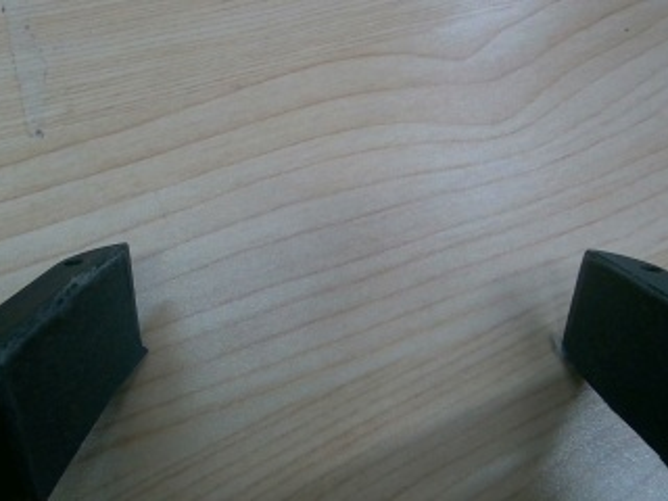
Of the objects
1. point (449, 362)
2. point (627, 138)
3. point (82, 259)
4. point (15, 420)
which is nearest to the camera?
point (15, 420)

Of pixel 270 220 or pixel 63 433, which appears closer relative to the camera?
pixel 63 433

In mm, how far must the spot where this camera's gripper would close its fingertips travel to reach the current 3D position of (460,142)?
49

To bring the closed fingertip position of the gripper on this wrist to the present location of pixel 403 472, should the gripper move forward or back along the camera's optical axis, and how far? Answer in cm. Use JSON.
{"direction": "back", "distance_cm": 2.5}

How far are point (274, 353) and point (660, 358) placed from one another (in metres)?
0.07

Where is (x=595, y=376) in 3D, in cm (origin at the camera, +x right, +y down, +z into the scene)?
(4.7, 2.3, 8.4)

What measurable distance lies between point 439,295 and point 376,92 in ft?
0.20

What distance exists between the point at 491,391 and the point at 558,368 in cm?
1.6

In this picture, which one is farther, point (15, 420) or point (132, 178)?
point (132, 178)

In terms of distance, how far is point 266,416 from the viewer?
92 mm

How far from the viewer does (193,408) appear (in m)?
0.09

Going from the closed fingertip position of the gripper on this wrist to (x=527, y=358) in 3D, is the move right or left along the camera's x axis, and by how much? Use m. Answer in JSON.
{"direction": "right", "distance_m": 0.039}

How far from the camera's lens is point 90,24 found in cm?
13.4

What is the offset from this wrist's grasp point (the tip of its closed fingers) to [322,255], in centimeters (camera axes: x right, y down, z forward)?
(-0.6, -0.6, -0.6)

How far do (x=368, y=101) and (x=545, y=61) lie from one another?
0.06 meters

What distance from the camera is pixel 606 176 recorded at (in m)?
0.12

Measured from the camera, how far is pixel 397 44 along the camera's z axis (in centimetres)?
13.8

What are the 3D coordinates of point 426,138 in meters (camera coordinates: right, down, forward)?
(0.025, -0.030, 0.124)

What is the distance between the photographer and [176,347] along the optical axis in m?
0.10

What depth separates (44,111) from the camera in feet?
0.39

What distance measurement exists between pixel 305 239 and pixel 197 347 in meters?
0.04

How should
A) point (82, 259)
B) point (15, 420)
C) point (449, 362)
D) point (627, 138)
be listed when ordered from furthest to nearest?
point (627, 138) → point (449, 362) → point (82, 259) → point (15, 420)

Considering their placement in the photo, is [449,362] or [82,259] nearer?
[82,259]

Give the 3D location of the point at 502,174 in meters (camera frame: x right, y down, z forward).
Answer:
(0.044, -0.020, 0.120)

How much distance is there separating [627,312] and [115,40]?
0.479 ft

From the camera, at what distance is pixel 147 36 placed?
134 millimetres

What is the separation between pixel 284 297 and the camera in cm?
10.2
